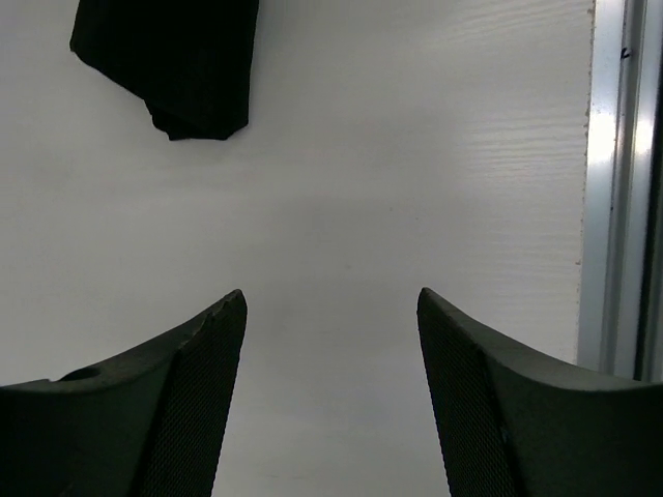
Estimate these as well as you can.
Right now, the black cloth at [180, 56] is 0.168 metres from the gripper tips.
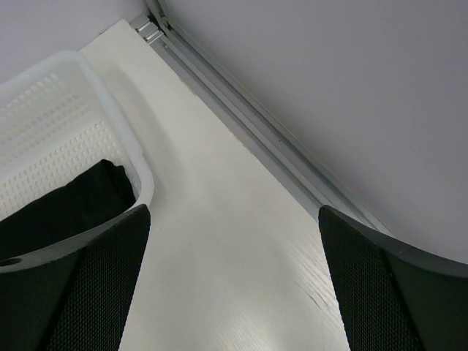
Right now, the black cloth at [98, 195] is 0.317 metres from the gripper tips.
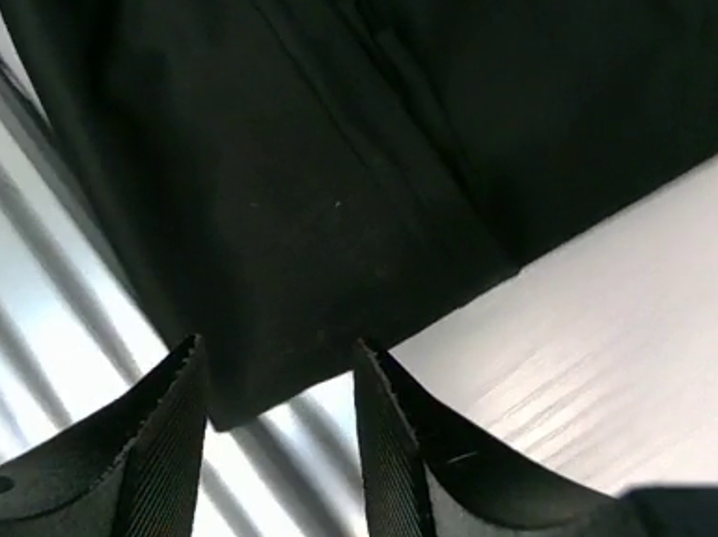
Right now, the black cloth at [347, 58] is 0.104 metres from the gripper tips.
